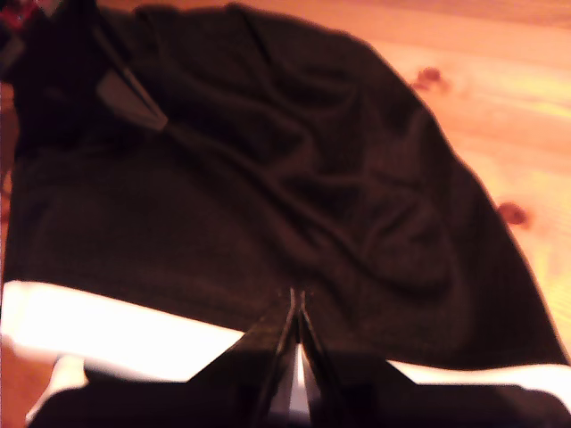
Not the pixel distance, the real one: how far is the surface at (486, 329) from the surface at (500, 192)?

Approx. 8.2 centimetres.

whats closer to the camera the surface at (403, 139) or the surface at (531, 20)

The surface at (403, 139).

Is the surface at (268, 332) further back in the scene than the surface at (539, 386)?

No.

Let me know whether the surface at (486, 329) is farther from the camera than 9.8 centimetres.

Yes.

How far is the surface at (440, 242) away from the surface at (531, 20)?

Approx. 22.1 centimetres.

Could you estimate how far the surface at (440, 242) is from the camera?

Approx. 23.2 centimetres.

How far back from the lens is the surface at (500, 192)?

Approx. 24.0 centimetres.

